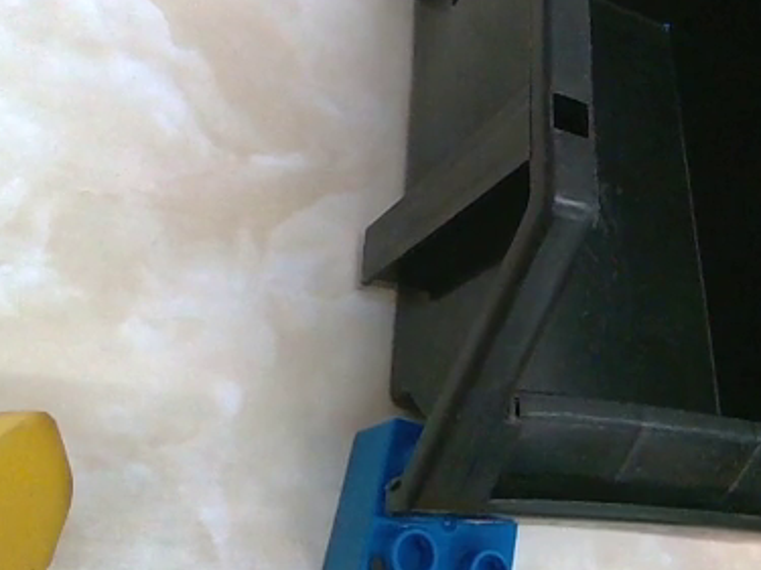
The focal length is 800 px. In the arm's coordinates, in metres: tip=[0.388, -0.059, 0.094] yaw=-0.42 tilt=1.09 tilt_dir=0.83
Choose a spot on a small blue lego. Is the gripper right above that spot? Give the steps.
Small blue lego: at (421, 560)
Where the gripper would land: (247, 526)
Gap right in the image ≈ 0.027 m
Gap up in the image ≈ -0.007 m
Image right, in the arm's axes = (cos(yaw), sin(yaw)) = (cos(-0.42), sin(-0.42)) = (0.913, -0.408)
Image up, in the arm's axes = (-sin(yaw), cos(yaw)) = (0.408, 0.913)
Move = gap right × image right + gap up × image up = 0.027 × (0.913, -0.408) + (-0.007) × (0.408, 0.913) = (0.022, -0.017) m
New position = tip + move = (0.388, -0.059) + (0.022, -0.017) = (0.410, -0.076) m
Length of the move = √(0.022² + (-0.017)²) = 0.028 m
Lined up (within 0.02 m)? 0.028 ≥ 0.02, so no
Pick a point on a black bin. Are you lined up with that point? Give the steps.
Black bin: at (695, 80)
Where the gripper would land: (247, 526)
Gap right in the image ≈ 0.126 m
Gap up in the image ≈ 0.144 m
Image right, in the arm's axes = (cos(yaw), sin(yaw)) = (cos(-0.42), sin(-0.42)) = (0.913, -0.408)
Image up, in the arm's axes = (-sin(yaw), cos(yaw)) = (0.408, 0.913)
Move = gap right × image right + gap up × image up = 0.126 × (0.913, -0.408) + 0.144 × (0.408, 0.913) = (0.174, 0.080) m
New position = tip + move = (0.388, -0.059) + (0.174, 0.080) = (0.562, 0.021) m
Length of the move = √(0.174² + 0.080²) = 0.192 m
Lined up (within 0.02 m)? 0.192 ≥ 0.02, so no
